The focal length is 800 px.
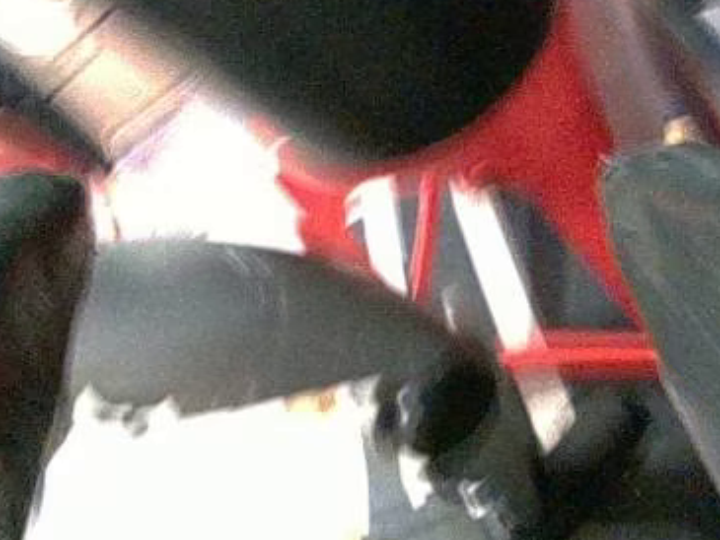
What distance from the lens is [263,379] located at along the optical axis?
0.39m

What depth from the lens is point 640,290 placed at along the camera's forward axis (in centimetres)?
9.8

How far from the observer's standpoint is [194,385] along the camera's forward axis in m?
0.37

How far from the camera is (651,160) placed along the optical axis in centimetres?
9.2

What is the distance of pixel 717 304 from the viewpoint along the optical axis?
8.3 cm

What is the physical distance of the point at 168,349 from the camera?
359 millimetres

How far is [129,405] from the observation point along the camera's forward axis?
36.1 centimetres
